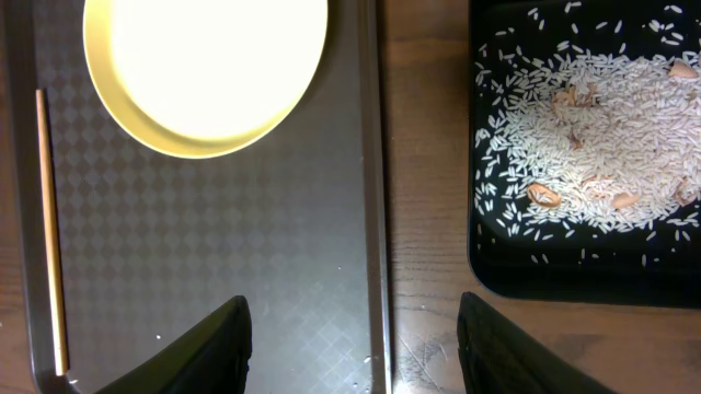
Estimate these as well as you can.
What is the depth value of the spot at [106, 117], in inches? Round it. Roughly 11 inches.
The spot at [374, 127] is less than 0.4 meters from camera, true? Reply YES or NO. YES
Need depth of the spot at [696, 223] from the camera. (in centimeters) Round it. 21 centimeters.
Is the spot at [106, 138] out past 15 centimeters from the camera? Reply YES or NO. YES
